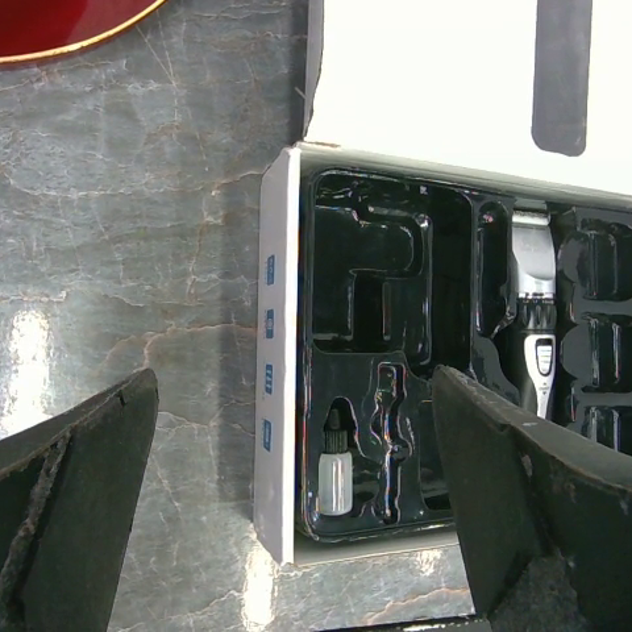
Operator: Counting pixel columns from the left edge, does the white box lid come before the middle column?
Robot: no
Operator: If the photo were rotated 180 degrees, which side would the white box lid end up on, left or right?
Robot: left
